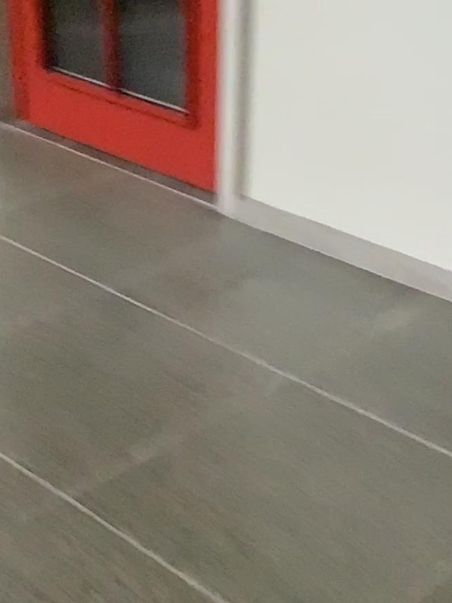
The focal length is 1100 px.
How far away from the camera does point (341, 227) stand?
10.6 feet

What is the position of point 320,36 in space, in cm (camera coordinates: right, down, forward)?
(26, -73, 312)

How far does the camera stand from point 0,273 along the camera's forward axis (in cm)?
311

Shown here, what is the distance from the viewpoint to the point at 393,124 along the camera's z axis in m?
3.03

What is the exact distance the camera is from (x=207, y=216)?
354 cm

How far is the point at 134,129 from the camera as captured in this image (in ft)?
12.7

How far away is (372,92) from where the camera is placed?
3043 millimetres

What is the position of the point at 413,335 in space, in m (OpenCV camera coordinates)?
(0.49, 0.09, 2.84)

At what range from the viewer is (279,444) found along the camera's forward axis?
235 centimetres

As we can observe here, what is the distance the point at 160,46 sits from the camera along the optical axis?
14.1 ft

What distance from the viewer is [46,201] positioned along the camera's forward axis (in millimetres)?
3630
